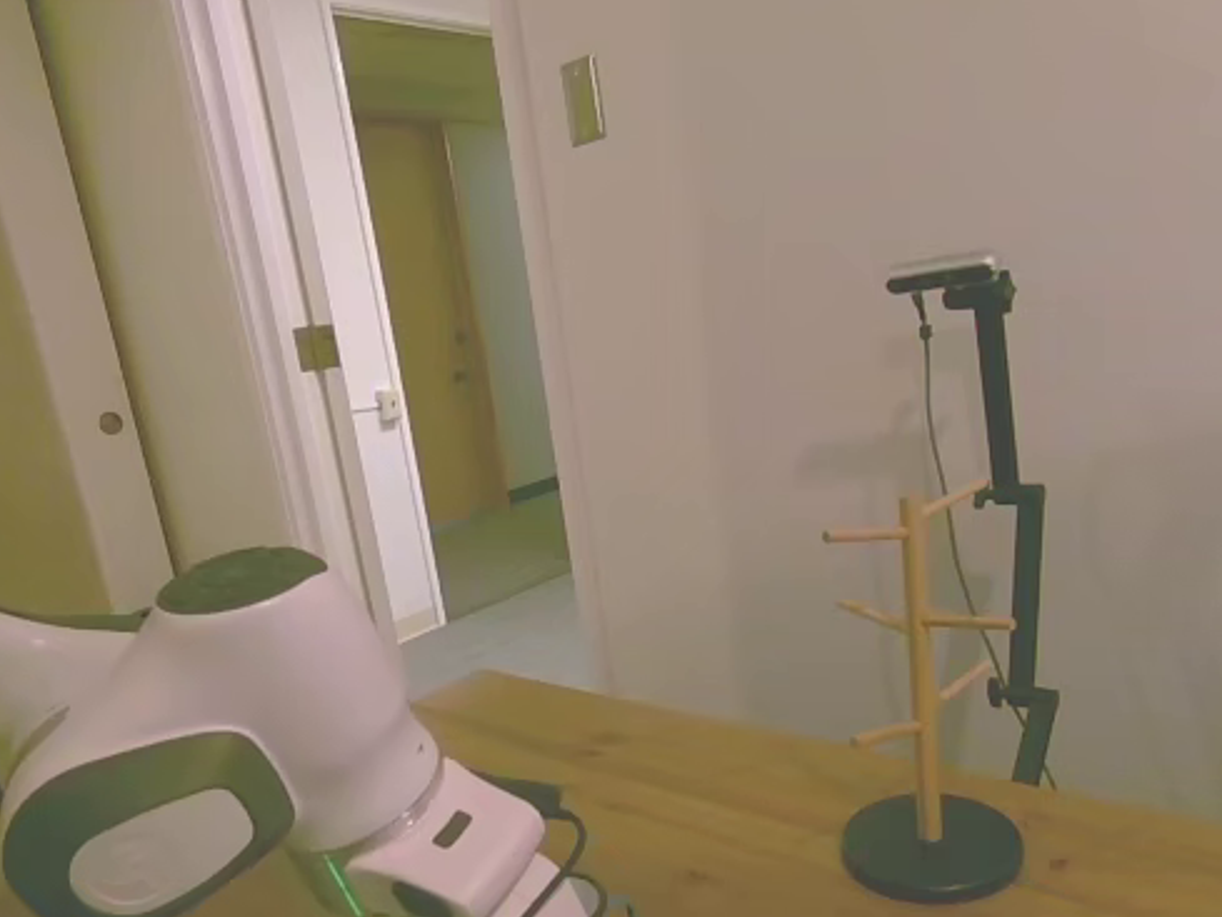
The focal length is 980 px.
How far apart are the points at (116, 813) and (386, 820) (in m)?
0.119
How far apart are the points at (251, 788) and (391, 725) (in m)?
0.069
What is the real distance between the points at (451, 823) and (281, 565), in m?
0.147
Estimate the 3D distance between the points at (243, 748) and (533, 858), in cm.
15.2
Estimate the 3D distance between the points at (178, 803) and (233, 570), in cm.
10.2
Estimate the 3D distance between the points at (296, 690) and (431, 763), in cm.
8.7
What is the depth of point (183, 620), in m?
0.408
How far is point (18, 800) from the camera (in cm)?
39.7
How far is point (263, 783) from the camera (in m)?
0.414
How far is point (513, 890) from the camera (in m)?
0.467
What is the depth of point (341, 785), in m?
0.446
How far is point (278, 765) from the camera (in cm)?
42.2
